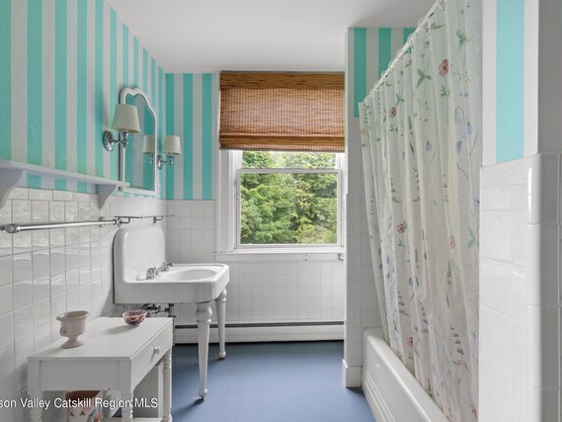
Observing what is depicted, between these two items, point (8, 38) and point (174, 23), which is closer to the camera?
point (8, 38)

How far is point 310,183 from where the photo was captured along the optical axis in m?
3.50

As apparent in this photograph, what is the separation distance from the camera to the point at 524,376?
0.81 m

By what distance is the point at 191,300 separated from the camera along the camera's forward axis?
2.35 metres

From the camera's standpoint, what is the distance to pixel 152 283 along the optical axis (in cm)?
237

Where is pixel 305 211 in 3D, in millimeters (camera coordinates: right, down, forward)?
(221, 0, 3507)

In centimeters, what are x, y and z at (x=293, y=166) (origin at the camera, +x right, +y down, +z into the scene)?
(12, -39, 350)

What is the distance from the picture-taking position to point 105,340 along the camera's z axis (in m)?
1.67

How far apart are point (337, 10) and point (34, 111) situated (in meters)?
1.73

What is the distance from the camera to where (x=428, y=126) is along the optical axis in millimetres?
1500

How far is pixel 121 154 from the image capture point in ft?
8.21

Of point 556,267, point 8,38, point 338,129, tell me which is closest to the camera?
point 556,267

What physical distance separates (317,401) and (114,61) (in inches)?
94.6

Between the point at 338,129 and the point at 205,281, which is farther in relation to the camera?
the point at 338,129

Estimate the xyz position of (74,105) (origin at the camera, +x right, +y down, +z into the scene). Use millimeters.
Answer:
(-1001, -513, 1943)

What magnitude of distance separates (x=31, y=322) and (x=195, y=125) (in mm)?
2195

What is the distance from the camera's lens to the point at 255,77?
336cm

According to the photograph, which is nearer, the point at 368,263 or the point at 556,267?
the point at 556,267

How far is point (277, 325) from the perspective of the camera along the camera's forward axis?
134 inches

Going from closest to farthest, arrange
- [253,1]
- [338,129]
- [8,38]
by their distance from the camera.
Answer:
[8,38] → [253,1] → [338,129]

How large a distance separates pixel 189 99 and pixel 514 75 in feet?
9.65

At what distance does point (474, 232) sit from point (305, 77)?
98.5 inches

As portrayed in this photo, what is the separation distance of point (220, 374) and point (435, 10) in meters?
2.53
